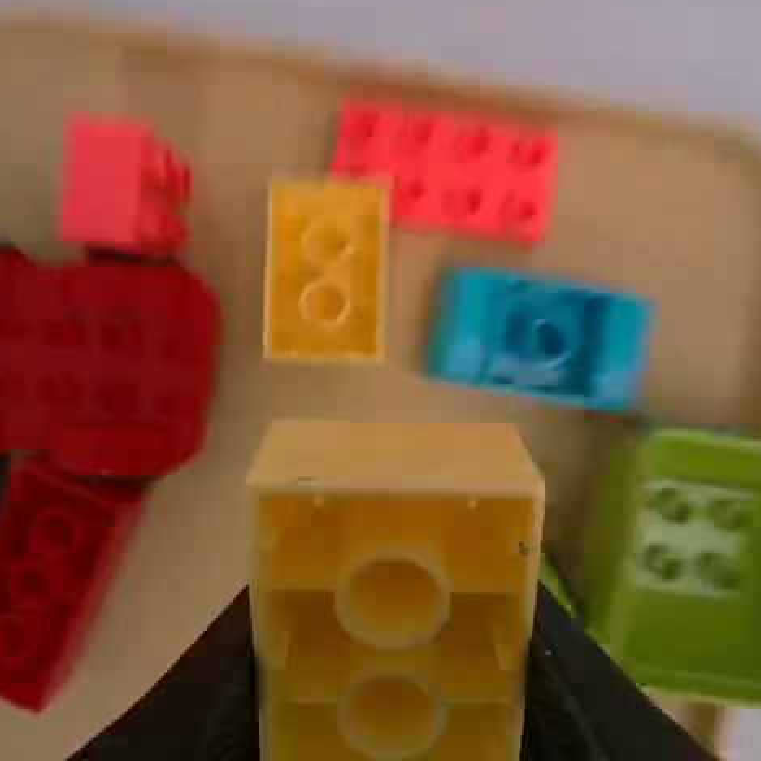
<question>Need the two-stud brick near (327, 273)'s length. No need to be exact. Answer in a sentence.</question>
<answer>It measures roughly 49 millimeters.</answer>
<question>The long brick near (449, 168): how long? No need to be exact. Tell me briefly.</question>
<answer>Probably 65 millimeters.</answer>
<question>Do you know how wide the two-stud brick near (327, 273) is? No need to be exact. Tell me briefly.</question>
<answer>The two-stud brick near (327, 273): about 32 millimeters.</answer>
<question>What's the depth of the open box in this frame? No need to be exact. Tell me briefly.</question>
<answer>175 millimeters, roughly.</answer>
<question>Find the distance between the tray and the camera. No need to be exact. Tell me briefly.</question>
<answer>Roughly 193 millimeters from the viewpoint.</answer>
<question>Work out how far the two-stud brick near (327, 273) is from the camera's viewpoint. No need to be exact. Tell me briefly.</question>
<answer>Roughly 173 millimeters from the viewpoint.</answer>
